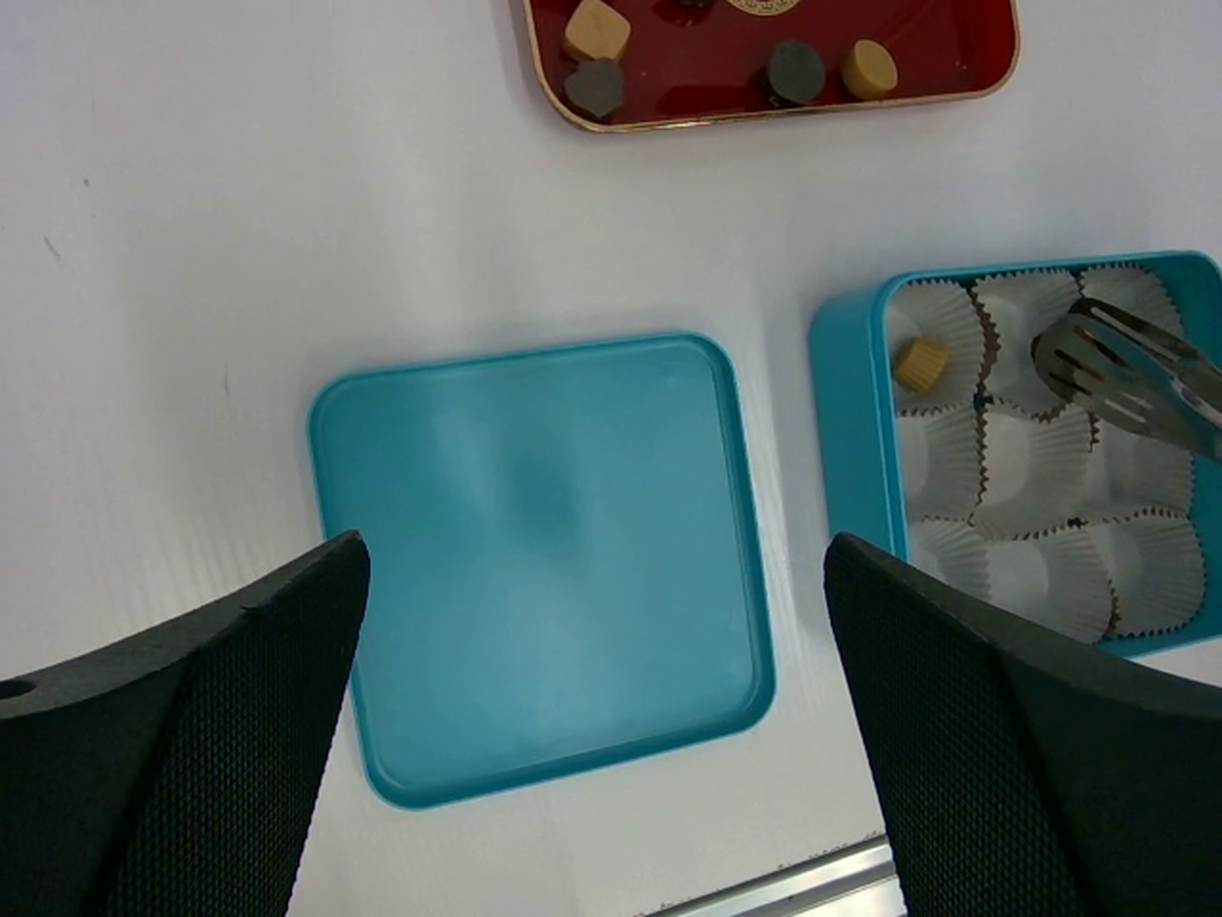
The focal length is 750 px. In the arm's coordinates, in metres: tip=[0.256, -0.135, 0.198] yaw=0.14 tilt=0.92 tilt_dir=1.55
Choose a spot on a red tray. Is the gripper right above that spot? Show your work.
Red tray: at (694, 62)
Going straight down, the gripper lands at: (510, 516)
Offset right in the image: about 0.081 m
Offset up in the image: about 0.207 m
Image right, in the arm's axes = (cos(yaw), sin(yaw)) = (cos(0.14), sin(0.14)) = (0.990, 0.140)
Image up, in the arm's axes = (-sin(yaw), cos(yaw)) = (-0.140, 0.990)
Move = offset right * image right + offset up * image up = 0.081 * (0.990, 0.140) + 0.207 * (-0.140, 0.990) = (0.051, 0.216) m
Target = tip + move = (0.256, -0.135) + (0.051, 0.216) = (0.307, 0.081) m
Length of the move = sqrt(0.051^2 + 0.216^2) = 0.222 m
Lined up (within 0.02 m)? 0.222 >= 0.02, so no
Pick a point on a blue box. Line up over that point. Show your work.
Blue box: at (854, 402)
Going straight down, the gripper lands at: (510, 516)
Offset right in the image: about 0.146 m
Offset up in the image: about 0.050 m
Image right, in the arm's axes = (cos(yaw), sin(yaw)) = (cos(0.14), sin(0.14)) = (0.990, 0.140)
Image up, in the arm's axes = (-sin(yaw), cos(yaw)) = (-0.140, 0.990)
Move = offset right * image right + offset up * image up = 0.146 * (0.990, 0.140) + 0.050 * (-0.140, 0.990) = (0.138, 0.070) m
Target = tip + move = (0.256, -0.135) + (0.138, 0.070) = (0.394, -0.065) m
Length of the move = sqrt(0.138^2 + 0.070^2) = 0.155 m
Lined up already (within 0.02 m)? 0.155 >= 0.02, so no
